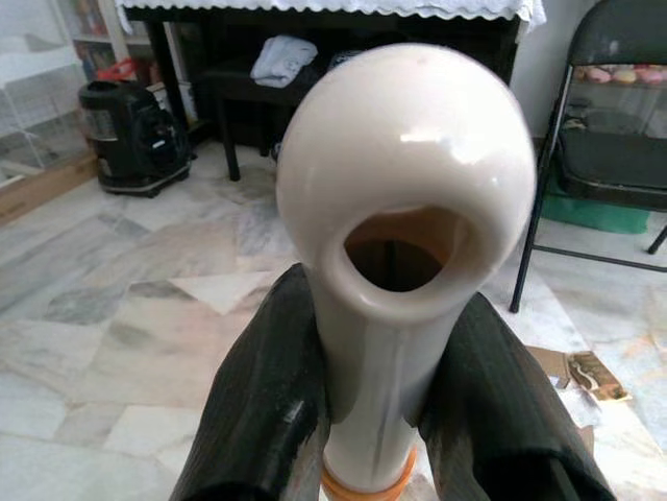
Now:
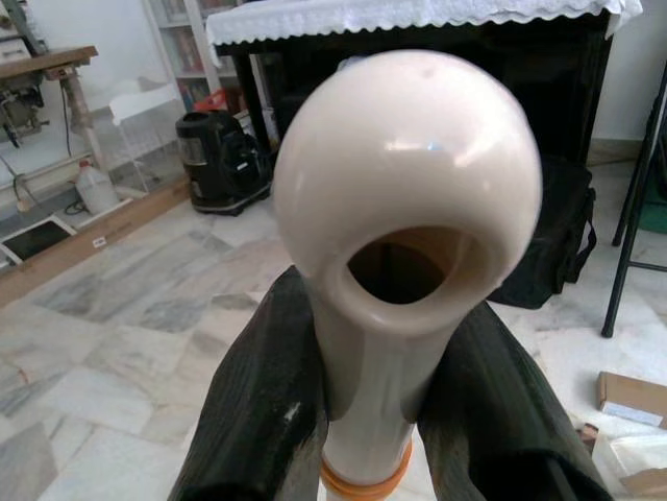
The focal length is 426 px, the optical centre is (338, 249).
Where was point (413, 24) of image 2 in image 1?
[342, 8]
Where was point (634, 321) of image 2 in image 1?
[534, 298]
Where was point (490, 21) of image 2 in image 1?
[416, 14]
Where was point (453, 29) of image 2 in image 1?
[380, 18]
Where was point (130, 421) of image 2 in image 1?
[40, 424]
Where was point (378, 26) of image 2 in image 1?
[308, 7]
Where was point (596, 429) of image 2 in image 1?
hidden
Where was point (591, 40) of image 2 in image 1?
[503, 42]
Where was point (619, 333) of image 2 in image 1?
[523, 308]
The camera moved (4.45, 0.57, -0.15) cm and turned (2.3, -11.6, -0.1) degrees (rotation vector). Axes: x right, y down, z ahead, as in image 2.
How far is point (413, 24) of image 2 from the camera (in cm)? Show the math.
In image 1: (342, 8)
Lens distortion: small
Without the rotation = (342, 8) rotated by (-2.3, 11.6, 0.1) degrees = (429, 25)
Shift in x = 429 − 413 = 16 px
Pixels from centre = 429 − 338 = 91 px
Depth = (focal length × move right − pixels from centre × move ahead) / shift = (426 × 4.45 − 91 × (-0.15)) / 16 = (1895.7 − (-13.65)) / 16 = 1909.35 / 16 = 119.3 cm
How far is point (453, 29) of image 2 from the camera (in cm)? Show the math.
In image 1: (380, 18)
Lens distortion: small
Without the rotation = (380, 18) rotated by (-2.3, 11.6, 0.1) degrees = (469, 31)
Shift in x = 469 − 453 = 16 px
Pixels from centre = 469 − 338 = 131 px
Depth = (focal length × move right − pixels from centre × move ahead) / shift = (426 × 4.45 − 131 × (-0.15)) / 16 = (1895.7 − (-19.65)) / 16 = 1915.35 / 16 = 119.7 cm
